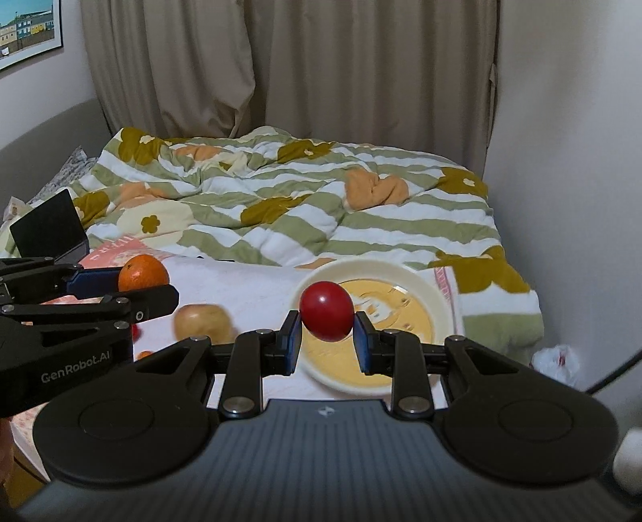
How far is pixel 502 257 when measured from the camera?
0.65 m

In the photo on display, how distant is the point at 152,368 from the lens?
0.07 m

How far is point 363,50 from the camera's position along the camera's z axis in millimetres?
1118

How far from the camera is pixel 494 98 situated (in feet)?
3.39

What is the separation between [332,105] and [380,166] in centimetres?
47.4

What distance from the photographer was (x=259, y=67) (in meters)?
1.21

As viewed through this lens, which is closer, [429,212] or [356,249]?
[356,249]

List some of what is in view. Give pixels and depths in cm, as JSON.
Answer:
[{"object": "mandarin", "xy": [143, 273], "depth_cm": 15.1}, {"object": "red tomato", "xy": [327, 310], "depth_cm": 13.4}, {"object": "yellow apple", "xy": [203, 321], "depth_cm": 29.8}, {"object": "striped blanket", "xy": [321, 217], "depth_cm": 82.0}, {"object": "cream plate", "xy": [439, 299], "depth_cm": 36.1}]

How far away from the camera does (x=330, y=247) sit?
0.78 meters

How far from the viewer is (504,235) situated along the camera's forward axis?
1027 millimetres

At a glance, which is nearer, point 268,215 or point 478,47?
point 268,215

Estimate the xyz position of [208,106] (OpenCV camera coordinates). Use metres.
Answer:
(-0.588, -0.711, 1.311)

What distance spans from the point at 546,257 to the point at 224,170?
1155 millimetres

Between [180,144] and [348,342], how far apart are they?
49.57 inches

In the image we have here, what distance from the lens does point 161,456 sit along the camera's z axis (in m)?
0.04

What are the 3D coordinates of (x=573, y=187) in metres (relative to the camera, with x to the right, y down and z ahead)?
(0.672, -0.162, 0.592)

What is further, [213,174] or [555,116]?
[213,174]

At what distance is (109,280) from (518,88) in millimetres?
1257
